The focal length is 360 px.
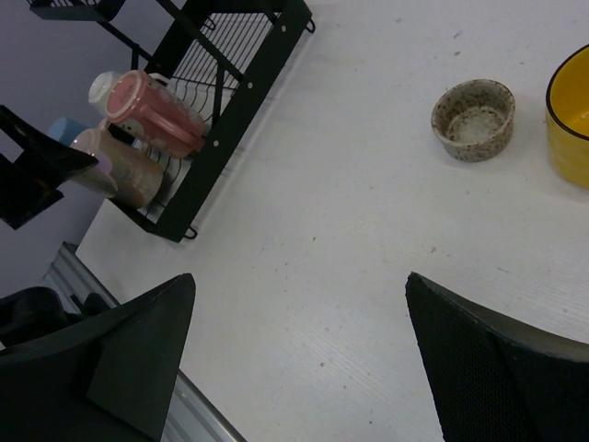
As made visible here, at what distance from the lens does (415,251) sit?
35.7cm

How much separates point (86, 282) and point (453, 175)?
24.80 inches

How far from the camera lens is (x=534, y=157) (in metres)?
0.327

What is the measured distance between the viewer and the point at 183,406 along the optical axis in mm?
441

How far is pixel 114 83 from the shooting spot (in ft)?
1.838

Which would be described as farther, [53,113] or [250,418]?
[53,113]

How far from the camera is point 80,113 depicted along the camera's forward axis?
674 millimetres

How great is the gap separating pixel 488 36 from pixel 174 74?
1.779 feet

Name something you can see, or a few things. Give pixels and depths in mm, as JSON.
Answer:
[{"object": "dish rack", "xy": [248, 115], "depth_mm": 516}]

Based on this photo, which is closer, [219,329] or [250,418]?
[250,418]

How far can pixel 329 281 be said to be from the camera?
0.396 meters

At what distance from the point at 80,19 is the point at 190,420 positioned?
479mm

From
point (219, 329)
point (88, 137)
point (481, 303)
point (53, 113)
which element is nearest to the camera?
point (481, 303)

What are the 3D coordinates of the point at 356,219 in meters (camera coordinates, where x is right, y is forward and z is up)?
(0.061, 0.403, 0.008)

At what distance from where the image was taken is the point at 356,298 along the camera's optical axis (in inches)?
14.68

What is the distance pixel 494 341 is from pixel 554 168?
305mm

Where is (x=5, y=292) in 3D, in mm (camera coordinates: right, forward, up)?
(-573, 690, -126)

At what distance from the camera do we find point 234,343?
436 millimetres
